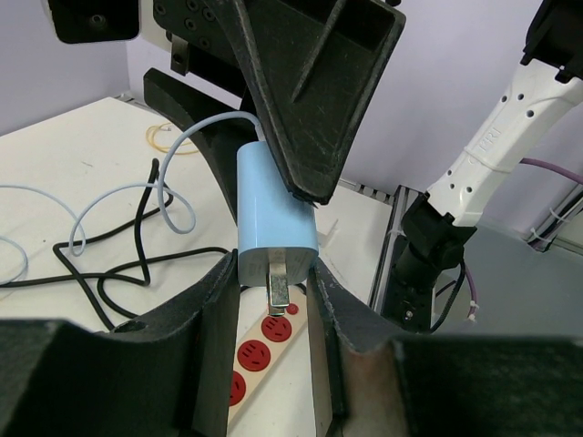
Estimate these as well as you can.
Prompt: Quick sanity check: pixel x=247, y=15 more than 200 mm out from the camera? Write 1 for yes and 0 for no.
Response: 0

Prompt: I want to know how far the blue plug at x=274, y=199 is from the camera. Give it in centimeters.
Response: About 11.9 cm.

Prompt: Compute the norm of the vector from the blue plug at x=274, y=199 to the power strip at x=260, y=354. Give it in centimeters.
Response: 8.0 cm

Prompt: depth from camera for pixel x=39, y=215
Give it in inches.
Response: Roughly 20.2 in.

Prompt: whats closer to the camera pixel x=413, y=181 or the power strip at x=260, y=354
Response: The power strip at x=260, y=354, I think.

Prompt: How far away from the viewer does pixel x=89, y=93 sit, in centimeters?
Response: Approximately 78.5 cm.

